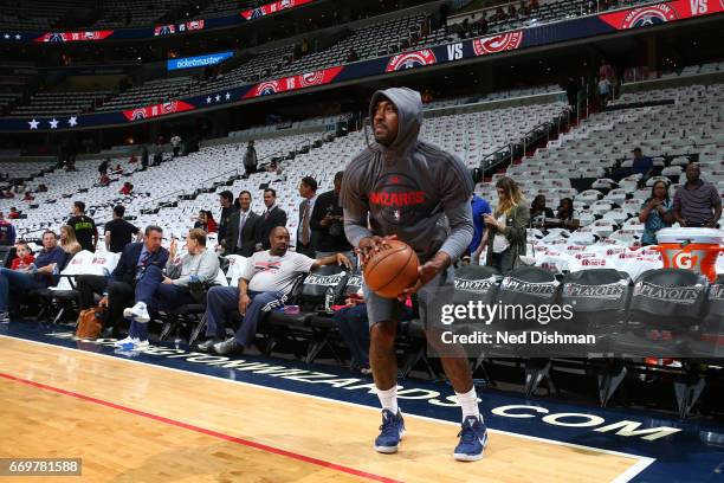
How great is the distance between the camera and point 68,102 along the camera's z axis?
1383 inches

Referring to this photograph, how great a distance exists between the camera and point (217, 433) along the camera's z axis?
335cm

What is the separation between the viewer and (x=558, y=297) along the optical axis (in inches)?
177

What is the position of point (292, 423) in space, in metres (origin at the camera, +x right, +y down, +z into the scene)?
(-0.36, 0.96, 3.61)

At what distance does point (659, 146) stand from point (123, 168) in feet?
75.7

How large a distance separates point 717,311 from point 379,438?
212 cm

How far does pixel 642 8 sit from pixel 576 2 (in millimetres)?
2596

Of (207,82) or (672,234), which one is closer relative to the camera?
(672,234)

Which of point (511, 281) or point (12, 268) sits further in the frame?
point (12, 268)

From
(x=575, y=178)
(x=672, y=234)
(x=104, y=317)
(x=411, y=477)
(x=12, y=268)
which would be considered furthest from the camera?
(x=575, y=178)

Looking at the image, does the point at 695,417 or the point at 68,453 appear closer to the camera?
the point at 68,453

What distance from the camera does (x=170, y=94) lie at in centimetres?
3250

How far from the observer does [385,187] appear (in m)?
3.03

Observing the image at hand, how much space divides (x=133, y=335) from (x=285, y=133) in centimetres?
2058

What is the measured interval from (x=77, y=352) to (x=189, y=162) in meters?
21.4

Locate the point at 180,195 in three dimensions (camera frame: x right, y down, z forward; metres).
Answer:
(-5.49, -1.38, 20.77)

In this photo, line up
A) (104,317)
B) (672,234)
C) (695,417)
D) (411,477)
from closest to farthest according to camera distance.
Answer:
(411,477)
(695,417)
(672,234)
(104,317)

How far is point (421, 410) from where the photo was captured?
12.9ft

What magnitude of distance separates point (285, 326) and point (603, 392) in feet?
8.92

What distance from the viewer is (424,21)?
83.9ft

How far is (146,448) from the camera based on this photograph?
122 inches

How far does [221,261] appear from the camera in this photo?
7500 millimetres

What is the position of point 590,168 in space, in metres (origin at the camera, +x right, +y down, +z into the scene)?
(4.03, -1.28, 12.09)
